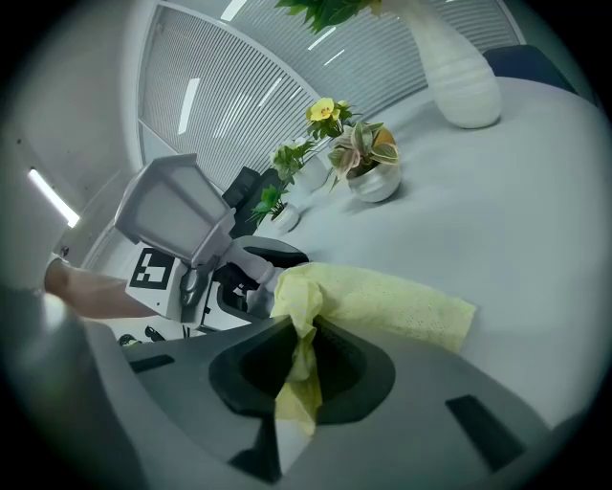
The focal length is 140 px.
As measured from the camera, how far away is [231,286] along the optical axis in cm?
15.1

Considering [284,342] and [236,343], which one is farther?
[284,342]

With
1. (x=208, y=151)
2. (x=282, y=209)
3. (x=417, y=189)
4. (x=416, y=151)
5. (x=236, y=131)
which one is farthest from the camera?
(x=208, y=151)

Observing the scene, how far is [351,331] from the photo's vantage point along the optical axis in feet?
0.238

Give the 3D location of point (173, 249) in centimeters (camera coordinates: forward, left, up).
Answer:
(7.2, 8.1, -0.3)

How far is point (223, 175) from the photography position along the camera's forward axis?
1.068 metres

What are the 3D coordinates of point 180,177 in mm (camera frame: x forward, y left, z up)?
(69, 77, 42)

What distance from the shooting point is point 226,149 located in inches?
33.82

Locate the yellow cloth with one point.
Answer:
(382,300)

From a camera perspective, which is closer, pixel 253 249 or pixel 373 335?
pixel 373 335

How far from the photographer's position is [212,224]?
3.26 inches

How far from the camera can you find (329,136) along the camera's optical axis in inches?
10.87

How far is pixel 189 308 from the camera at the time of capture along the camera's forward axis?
0.421 feet

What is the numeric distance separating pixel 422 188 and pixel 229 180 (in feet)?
4.338

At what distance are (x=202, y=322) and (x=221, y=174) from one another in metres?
1.304

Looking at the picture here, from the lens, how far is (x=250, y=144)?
2.598 ft

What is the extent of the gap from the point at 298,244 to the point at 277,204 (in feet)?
0.329

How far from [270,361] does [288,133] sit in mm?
925
